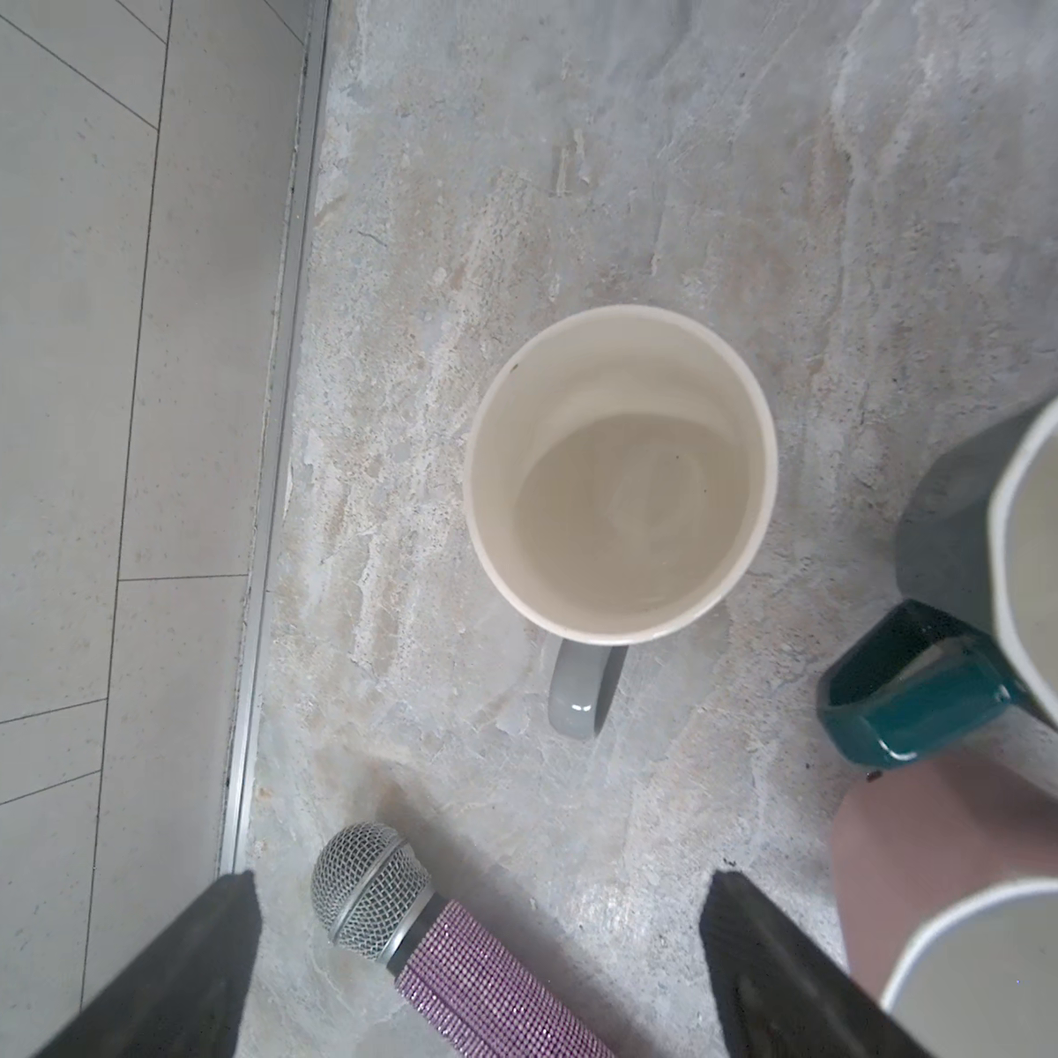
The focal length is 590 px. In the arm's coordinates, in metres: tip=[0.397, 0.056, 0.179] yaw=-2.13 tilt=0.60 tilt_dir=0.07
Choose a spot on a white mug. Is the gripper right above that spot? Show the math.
White mug: at (624, 457)
Going straight down, the gripper lands at: (622, 694)
Gap right in the picture: about 0.002 m
Gap up in the picture: about 0.095 m
Picture right, in the arm's axes = (cos(yaw), sin(yaw)) = (cos(-2.13), sin(-2.13)) = (-0.531, -0.848)
Picture up, in the arm's axes = (-sin(yaw), cos(yaw)) = (0.848, -0.531)
Move = gap right * picture right + gap up * picture up = 0.002 * (-0.531, -0.848) + 0.095 * (0.848, -0.531) = (0.079, -0.052) m
Goal = tip + move = (0.397, 0.056) + (0.079, -0.052) = (0.476, 0.004) m
Distance to move = sqrt(0.079^2 + (-0.052)^2) = 0.095 m
Lined up (within 0.02 m)? 0.095 >= 0.02, so no
